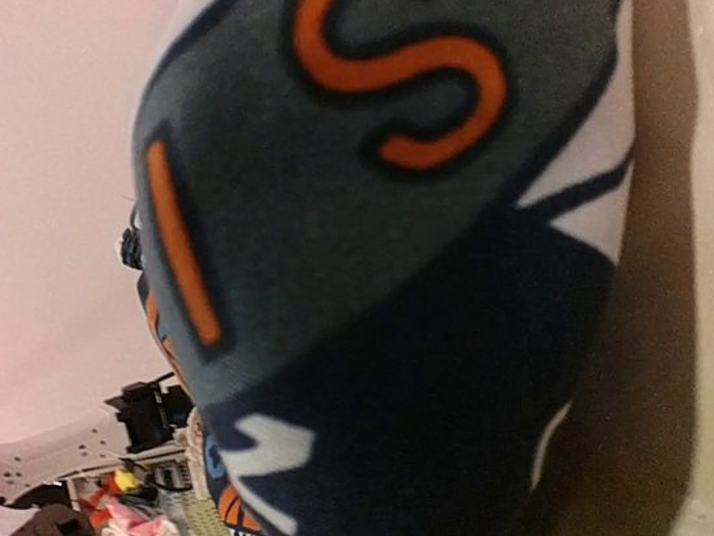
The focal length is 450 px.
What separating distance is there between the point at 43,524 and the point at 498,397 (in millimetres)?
337

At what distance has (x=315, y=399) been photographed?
0.056 meters

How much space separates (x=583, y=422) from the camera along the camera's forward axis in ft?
0.225

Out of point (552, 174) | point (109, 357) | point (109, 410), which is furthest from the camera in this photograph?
point (109, 357)

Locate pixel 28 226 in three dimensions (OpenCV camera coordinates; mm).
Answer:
(-524, -65, 578)

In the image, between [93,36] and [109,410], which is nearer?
[109,410]

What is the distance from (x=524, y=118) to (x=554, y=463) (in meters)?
0.064

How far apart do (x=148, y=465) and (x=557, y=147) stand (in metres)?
1.033

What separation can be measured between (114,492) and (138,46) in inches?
34.25

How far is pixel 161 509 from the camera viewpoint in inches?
29.33

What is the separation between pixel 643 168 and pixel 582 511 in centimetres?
6.3

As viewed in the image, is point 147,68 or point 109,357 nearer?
point 147,68

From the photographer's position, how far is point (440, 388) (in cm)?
5.7

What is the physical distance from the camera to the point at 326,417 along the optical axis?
0.183ft

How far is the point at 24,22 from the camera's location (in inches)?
18.88

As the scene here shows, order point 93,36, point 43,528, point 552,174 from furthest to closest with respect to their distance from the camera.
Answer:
point 93,36
point 43,528
point 552,174

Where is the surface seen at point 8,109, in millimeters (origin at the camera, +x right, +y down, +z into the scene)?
(-536, -239, 511)

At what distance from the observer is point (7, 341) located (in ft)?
1.972

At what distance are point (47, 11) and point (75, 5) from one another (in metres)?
0.046

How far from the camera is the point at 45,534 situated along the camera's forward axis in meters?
0.218

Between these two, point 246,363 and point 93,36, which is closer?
point 246,363

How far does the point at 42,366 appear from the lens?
64.4cm

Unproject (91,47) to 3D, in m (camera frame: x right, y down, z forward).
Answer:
(-0.411, -0.334, 0.546)
